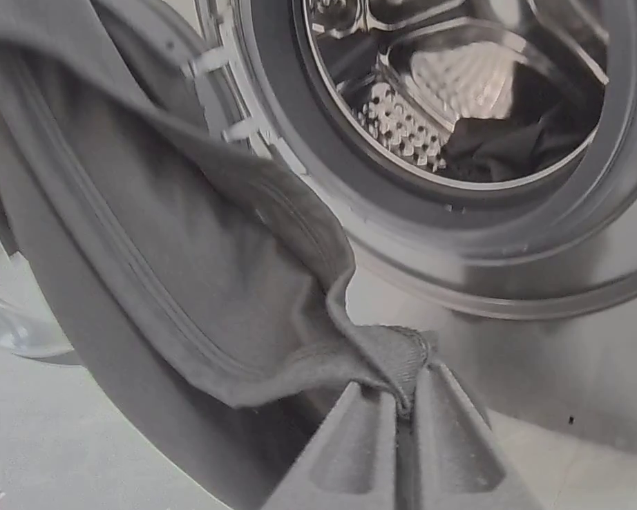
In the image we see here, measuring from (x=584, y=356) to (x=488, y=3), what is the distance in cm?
42.3

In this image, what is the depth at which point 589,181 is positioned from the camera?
161mm

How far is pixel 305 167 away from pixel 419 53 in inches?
11.22

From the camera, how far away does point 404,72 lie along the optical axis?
501 millimetres

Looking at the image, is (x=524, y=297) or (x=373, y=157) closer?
(x=524, y=297)

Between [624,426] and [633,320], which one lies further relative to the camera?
[624,426]

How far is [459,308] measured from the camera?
32.6 cm

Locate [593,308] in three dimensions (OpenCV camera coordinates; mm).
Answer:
(193, 49, 216)

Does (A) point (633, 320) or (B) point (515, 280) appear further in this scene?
(B) point (515, 280)

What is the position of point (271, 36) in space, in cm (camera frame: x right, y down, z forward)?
(-5.1, -19.9, 29.6)

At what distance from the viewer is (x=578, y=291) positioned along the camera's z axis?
221 millimetres

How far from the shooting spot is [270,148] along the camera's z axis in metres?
0.38

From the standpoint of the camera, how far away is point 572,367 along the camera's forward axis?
0.902 ft

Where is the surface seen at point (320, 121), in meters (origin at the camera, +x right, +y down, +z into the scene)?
(-0.001, -0.136, 0.355)

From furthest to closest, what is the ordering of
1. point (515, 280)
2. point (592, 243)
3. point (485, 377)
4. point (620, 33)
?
point (485, 377)
point (515, 280)
point (592, 243)
point (620, 33)

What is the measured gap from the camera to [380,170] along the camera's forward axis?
0.36m

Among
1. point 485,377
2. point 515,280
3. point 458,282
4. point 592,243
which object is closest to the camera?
point 592,243

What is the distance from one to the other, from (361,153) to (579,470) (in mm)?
453

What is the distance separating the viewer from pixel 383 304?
428mm

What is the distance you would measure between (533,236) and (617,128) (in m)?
0.10

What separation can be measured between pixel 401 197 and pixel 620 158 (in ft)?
0.72

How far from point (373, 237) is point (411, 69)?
31.2cm

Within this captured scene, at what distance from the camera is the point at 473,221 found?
0.926 feet
